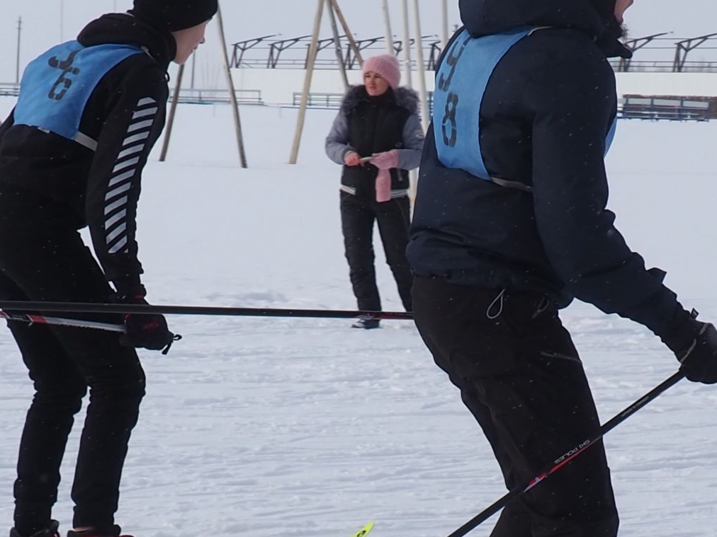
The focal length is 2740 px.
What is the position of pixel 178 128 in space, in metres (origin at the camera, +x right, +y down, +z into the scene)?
(-3.27, -2.54, 49.91)

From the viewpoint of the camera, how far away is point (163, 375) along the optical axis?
11.8 m

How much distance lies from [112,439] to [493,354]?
2014mm

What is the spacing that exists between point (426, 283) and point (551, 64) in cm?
60

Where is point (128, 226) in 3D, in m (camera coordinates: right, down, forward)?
(-0.50, -0.09, 5.97)

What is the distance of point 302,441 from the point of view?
9.73 meters

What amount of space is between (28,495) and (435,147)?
7.21 ft

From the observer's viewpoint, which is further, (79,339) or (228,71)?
(228,71)

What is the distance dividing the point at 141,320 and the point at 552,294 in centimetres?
176

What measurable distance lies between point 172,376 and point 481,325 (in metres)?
7.34

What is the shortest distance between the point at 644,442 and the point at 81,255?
13.1 feet

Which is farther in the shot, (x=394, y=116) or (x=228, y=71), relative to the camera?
(x=228, y=71)

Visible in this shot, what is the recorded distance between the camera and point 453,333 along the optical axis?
4555mm

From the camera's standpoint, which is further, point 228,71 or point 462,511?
point 228,71

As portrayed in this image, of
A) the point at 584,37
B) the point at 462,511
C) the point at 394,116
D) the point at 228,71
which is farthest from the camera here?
the point at 228,71

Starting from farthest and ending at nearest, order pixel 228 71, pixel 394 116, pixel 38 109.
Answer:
1. pixel 228 71
2. pixel 394 116
3. pixel 38 109

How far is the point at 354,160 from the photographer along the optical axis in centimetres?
1397

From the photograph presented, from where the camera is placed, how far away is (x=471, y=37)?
458 centimetres

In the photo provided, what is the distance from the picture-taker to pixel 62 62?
241 inches

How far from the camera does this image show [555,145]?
417 centimetres

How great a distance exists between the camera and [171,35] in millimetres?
6289

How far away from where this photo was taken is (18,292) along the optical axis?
6448 millimetres

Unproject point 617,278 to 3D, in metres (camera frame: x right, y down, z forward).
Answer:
(0.41, 0.02, 4.29)
